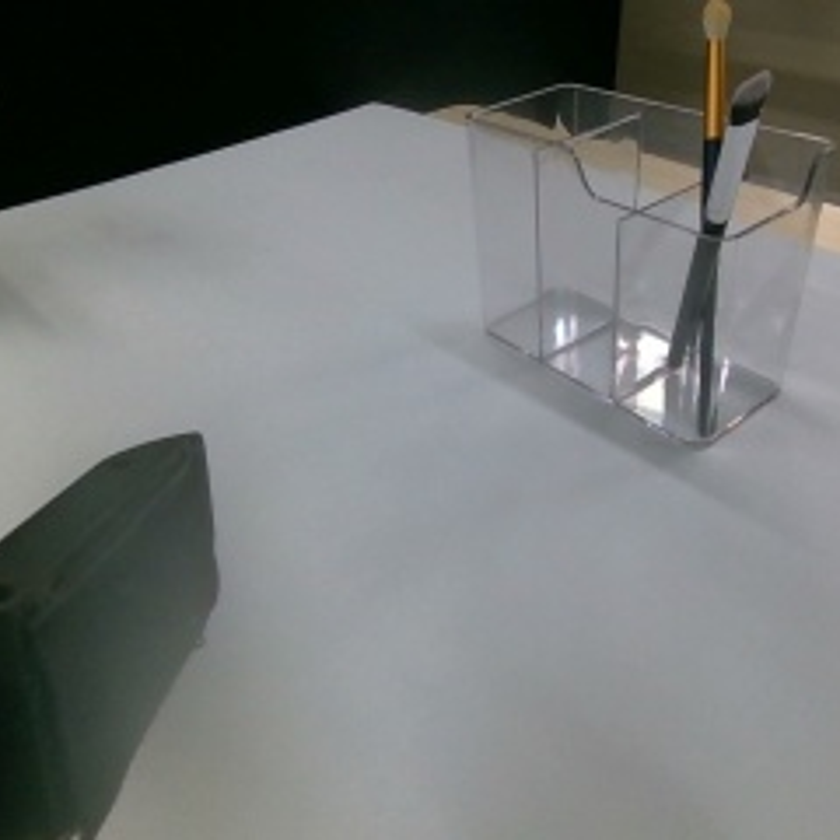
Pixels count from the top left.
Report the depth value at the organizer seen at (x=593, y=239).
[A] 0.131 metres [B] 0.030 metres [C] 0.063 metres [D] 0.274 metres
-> D
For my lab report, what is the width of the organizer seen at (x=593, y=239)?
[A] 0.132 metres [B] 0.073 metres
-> A
